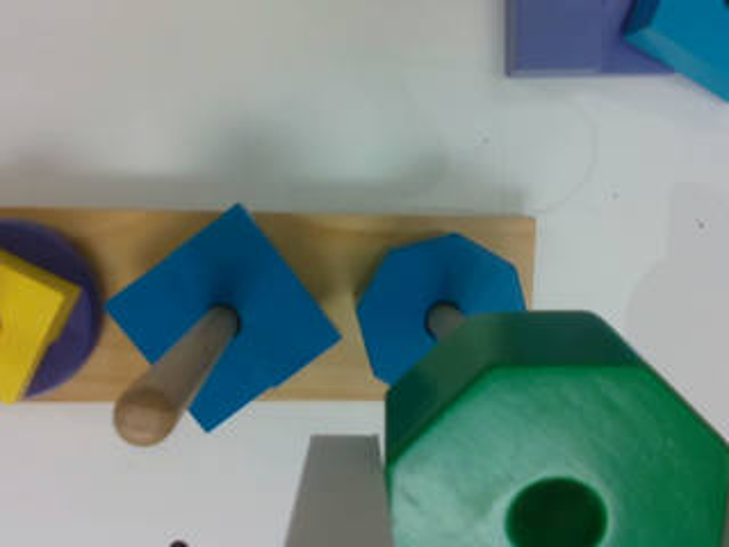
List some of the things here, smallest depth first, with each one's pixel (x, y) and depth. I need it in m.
- blue square block: [231, 263]; 0.276 m
- purple round block: [30, 242]; 0.289 m
- blue octagonal block: [392, 313]; 0.292 m
- purple square block: [545, 37]; 0.313 m
- wooden peg board: [333, 256]; 0.317 m

